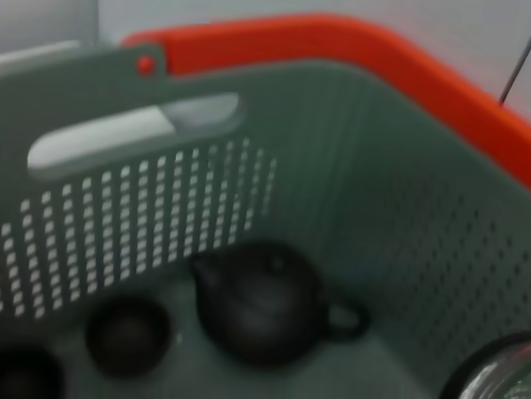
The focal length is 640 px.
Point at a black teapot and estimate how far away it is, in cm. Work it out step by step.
Position in the image: (262, 304)
Edges: (266, 243), (294, 360)
Span in the image = √((294 − 266)² + (360 − 243)²) = 120 px
Physical span ≈ 7.3 cm
Depth = focal length × physical span / span in the image = 640 × 7.3 / 120 = 38.9 cm
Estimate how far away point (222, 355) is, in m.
0.39
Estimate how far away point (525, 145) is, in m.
0.30
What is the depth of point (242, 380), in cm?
38.4
